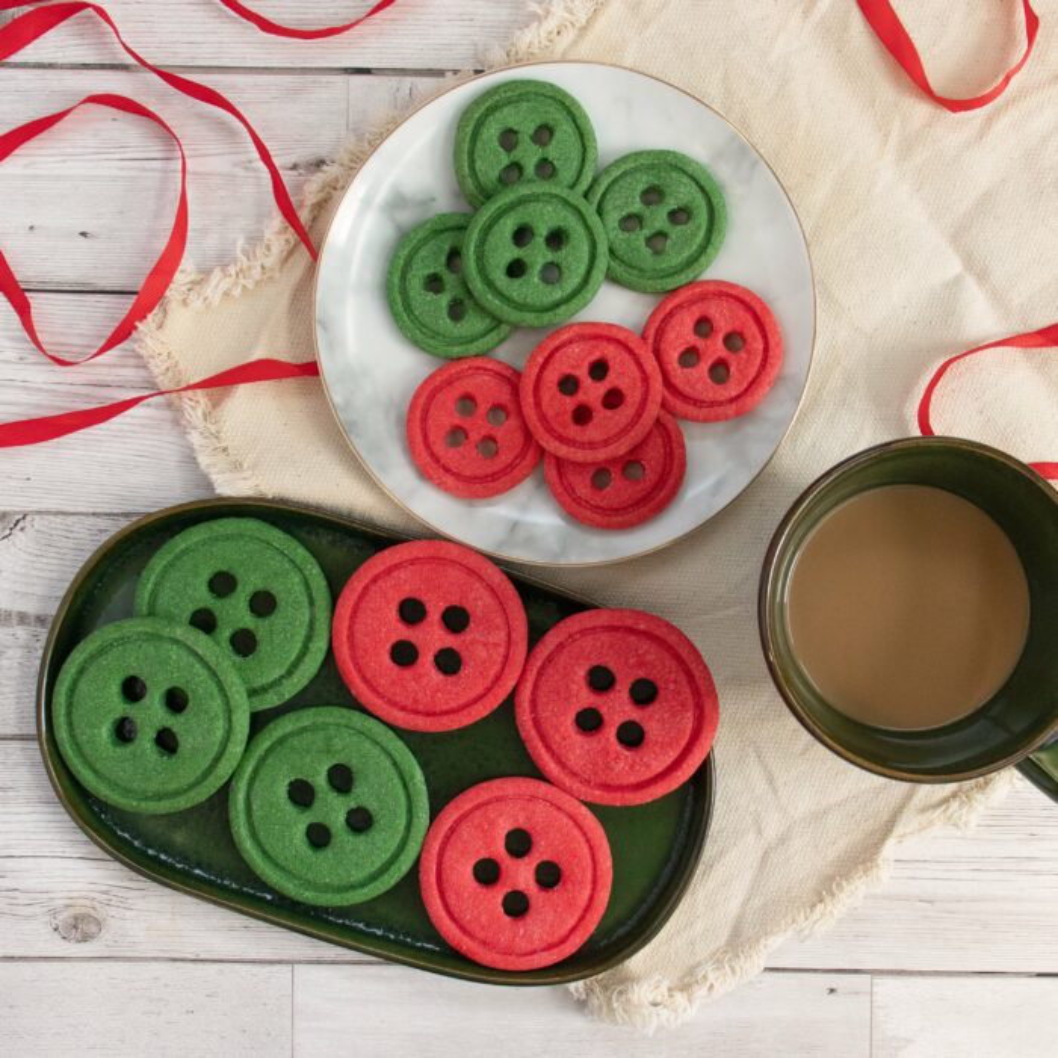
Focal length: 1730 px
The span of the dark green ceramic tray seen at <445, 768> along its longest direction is 24.7 centimetres.
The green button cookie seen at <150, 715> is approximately 7.1 centimetres in width.
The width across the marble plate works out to 18.1 centimetres.
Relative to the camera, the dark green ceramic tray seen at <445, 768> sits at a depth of 63.1 centimetres.
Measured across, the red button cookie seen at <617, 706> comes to 7.2 centimetres.
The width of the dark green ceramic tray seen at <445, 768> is 15.1 centimetres.
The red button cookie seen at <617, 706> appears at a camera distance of 61.8 centimetres.
